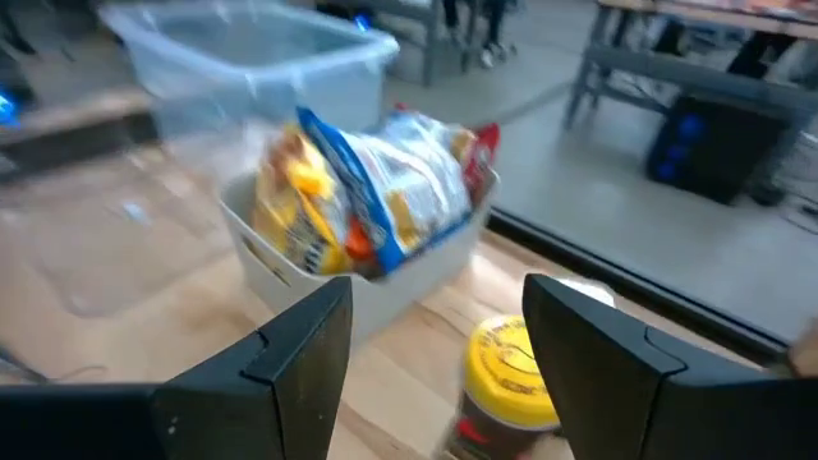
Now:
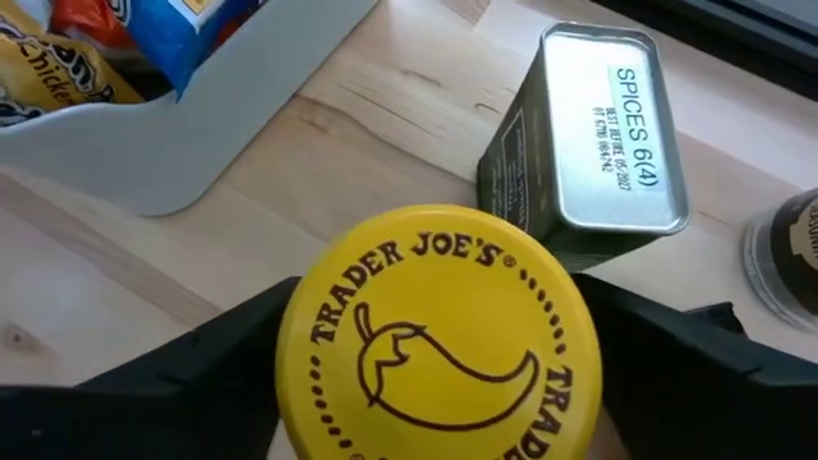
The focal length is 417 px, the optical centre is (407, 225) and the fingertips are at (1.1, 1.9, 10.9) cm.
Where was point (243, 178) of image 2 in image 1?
[382, 342]
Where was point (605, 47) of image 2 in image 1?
[588, 288]
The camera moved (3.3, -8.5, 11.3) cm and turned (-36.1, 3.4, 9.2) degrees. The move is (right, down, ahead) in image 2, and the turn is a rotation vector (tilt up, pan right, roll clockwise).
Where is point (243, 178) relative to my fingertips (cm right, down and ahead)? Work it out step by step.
Same point in image 1: (382, 342)
Lens distortion: small
Without the rotation = (382, 342) rotated by (36.1, -3.4, -9.2) degrees = (353, 76)
Shift in x = 353 − 243 = 110 px
Pixels from centre = 353 − 407 = -54 px
Depth = (focal length × move right − pixels from centre × move ahead) / shift = (417 × 3.3 − (-54) × 11.3) / 110 = (1376.1 − (-610.2)) / 110 = 1986.3 / 110 = 18.1 cm
Right of the camera = (x − centre x) × depth / focal length = (243 − 407) × 18.1 / 417 = -7.1 cm
Down from the camera = (y − centre y) × depth / focal length = (178 − 225) × 18.1 / 417 = -2.0 cm
From the fingertips = (right, down, depth) − fingertips = (-7.1, -2.0, 18.1) − (1.1, 1.9, 10.9) = (-8.2, -3.9, 7.2) cm
Between the fingers? no
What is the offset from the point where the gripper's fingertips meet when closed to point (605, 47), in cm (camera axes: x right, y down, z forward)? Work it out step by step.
Same point in image 1: (588, 288)
Lens distortion: small
Without the rotation = (588, 288) rotated by (36.1, -3.4, -9.2) degrees = (566, -23)
Shift in y = -23 − 47 = -70 px
Pixels from centre = -23 − 225 = -248 px
Depth = (focal length × move down − pixels from centre × move ahead) / shift = (417 × (-8.5) − (-248) × 11.3) / (-70) = (-3544.5 − (-2802.4)) / (-70) = -742.1 / (-70) = 10.6 cm
Right of the camera = (x − centre x) × depth / focal length = (605 − 407) × 10.6 / 417 = 5.0 cm
Down from the camera = (y − centre y) × depth / focal length = (47 − 225) × 10.6 / 417 = -4.5 cm
From the fingertips = (right, down, depth) − fingertips = (5.0, -4.5, 10.6) − (1.1, 1.9, 10.9) = (3.9, -6.4, -0.3) cm
Between the fingers? no
